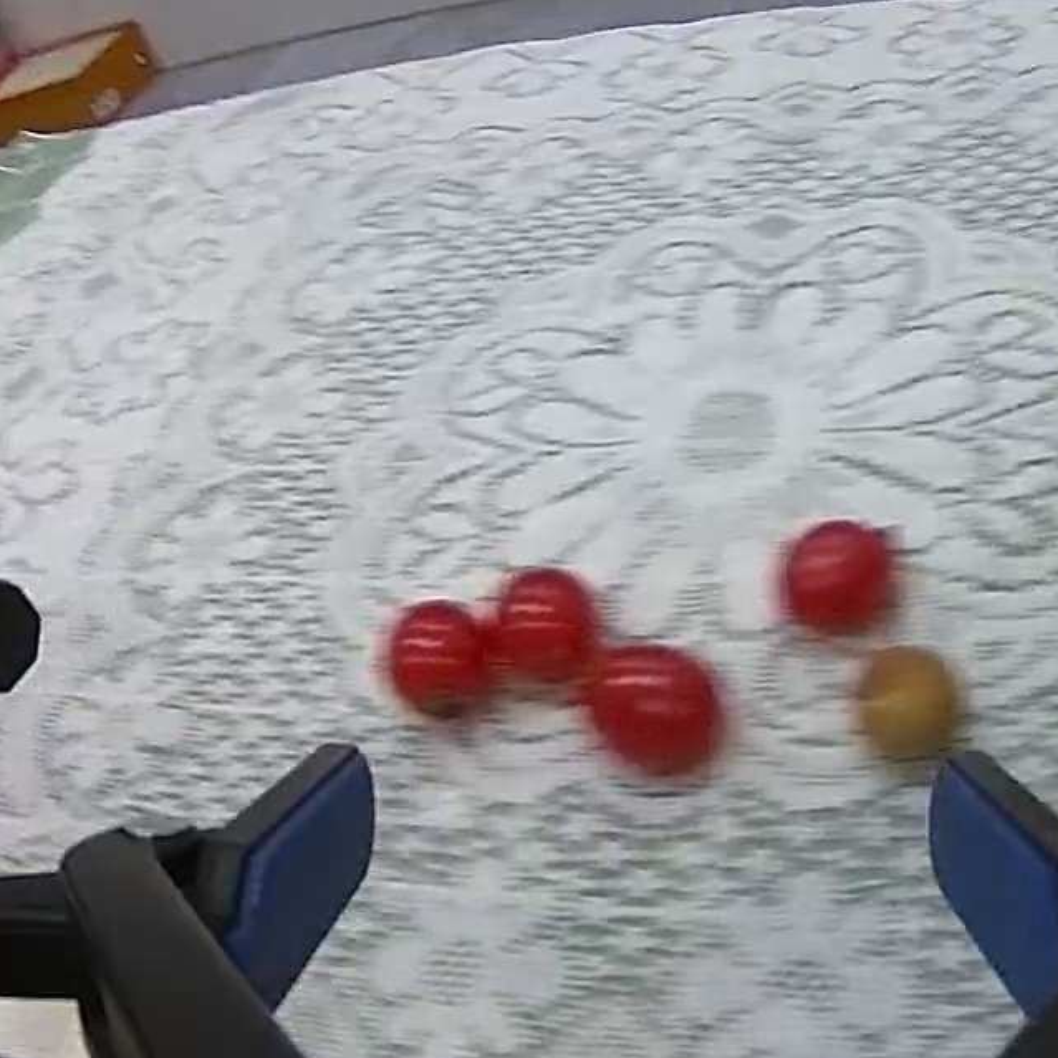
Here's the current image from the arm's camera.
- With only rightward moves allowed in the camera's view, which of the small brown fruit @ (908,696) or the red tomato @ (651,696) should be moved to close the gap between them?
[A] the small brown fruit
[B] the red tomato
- B
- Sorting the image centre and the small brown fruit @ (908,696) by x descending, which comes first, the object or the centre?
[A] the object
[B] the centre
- A
